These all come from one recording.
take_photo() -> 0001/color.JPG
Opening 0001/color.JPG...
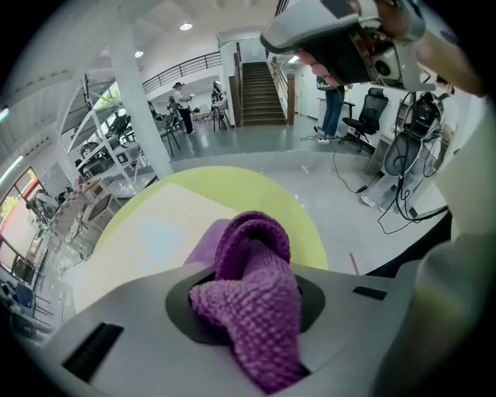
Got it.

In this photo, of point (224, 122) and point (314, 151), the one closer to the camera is point (314, 151).
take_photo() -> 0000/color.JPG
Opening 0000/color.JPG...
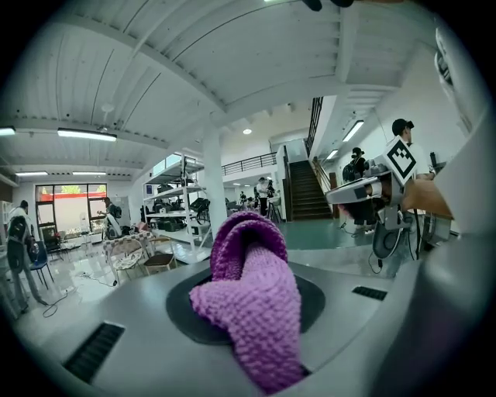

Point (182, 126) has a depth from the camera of 2.1 metres.
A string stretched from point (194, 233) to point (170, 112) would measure 2.3 metres.
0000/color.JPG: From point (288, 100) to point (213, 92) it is 1.2 metres.
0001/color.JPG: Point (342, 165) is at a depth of 1.5 metres.
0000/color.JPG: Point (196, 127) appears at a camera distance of 2.1 metres.
